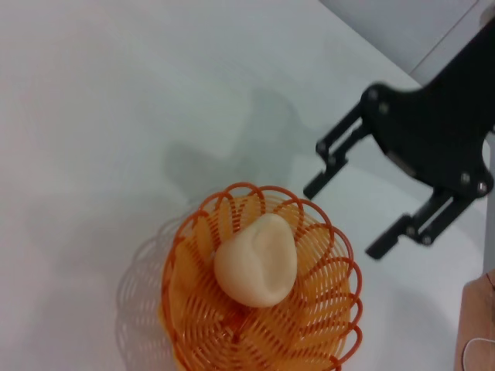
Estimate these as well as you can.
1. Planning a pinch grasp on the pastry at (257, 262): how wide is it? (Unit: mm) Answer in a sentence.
The real-world width of the pastry at (257, 262) is close to 62 millimetres.
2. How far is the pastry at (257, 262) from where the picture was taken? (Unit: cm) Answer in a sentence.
Relative to the camera, the pastry at (257, 262) sits at a depth of 31.6 centimetres.
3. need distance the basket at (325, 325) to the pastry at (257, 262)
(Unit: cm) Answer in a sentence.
As the crow flies, the basket at (325, 325) to the pastry at (257, 262) is 6.7 centimetres.
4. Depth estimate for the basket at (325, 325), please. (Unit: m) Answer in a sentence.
The basket at (325, 325) sits 0.328 metres from the camera.
